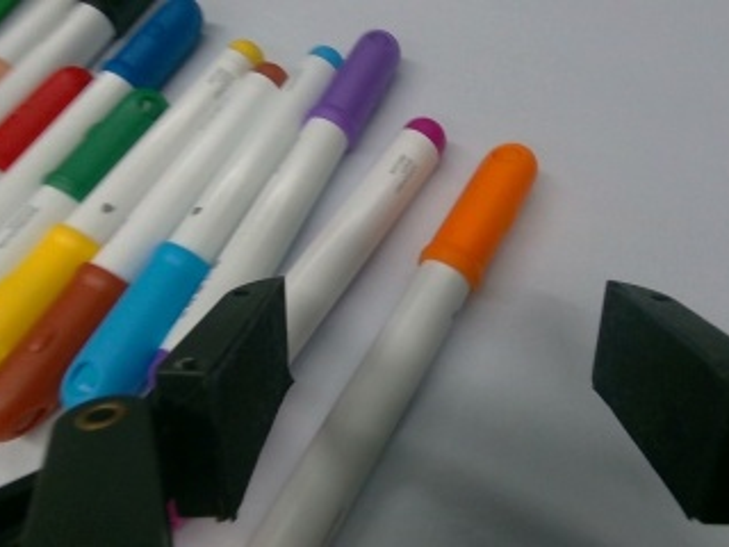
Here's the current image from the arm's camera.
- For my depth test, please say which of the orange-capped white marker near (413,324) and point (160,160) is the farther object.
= point (160,160)
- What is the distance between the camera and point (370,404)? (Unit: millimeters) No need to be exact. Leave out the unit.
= 114
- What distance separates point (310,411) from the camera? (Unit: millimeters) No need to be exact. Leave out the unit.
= 127
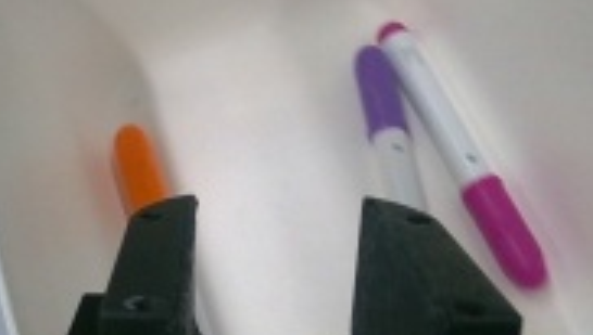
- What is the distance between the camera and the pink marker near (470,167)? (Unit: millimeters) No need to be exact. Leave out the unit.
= 295
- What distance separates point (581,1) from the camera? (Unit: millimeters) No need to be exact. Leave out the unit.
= 242
